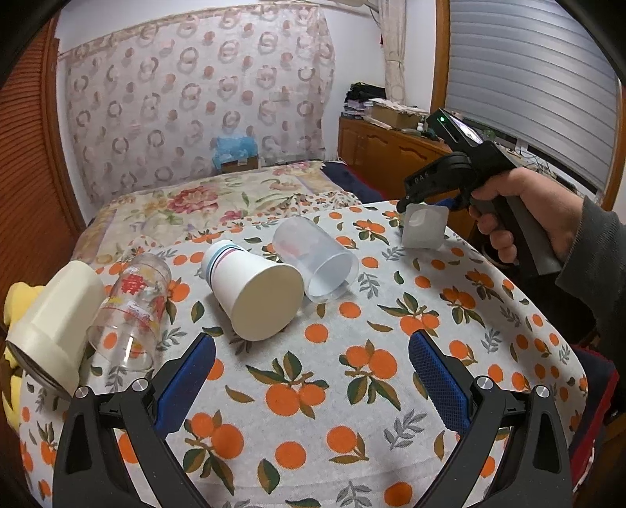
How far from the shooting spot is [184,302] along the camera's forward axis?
0.23 metres

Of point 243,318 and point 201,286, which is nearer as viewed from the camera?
point 243,318

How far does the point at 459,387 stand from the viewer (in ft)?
0.21

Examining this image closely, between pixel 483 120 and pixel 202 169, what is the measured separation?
2.24 metres

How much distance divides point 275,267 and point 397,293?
14.4 cm

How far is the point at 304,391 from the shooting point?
16.8 cm

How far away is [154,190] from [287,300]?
4.442 ft

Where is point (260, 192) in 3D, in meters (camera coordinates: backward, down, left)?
(-1.079, -0.347, 0.245)

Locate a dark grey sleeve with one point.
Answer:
[598,274]

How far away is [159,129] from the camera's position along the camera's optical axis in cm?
138.5

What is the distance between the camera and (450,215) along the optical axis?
124.0 centimetres

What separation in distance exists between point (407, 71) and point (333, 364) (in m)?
2.34

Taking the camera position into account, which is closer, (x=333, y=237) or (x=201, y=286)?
(x=201, y=286)

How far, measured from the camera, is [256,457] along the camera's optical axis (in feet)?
0.41

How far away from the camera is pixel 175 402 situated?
0.219ft

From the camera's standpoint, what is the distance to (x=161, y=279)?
20.3 cm

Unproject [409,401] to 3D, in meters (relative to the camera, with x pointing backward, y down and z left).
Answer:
(-0.158, 0.108, -0.077)

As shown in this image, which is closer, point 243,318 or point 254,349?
point 243,318
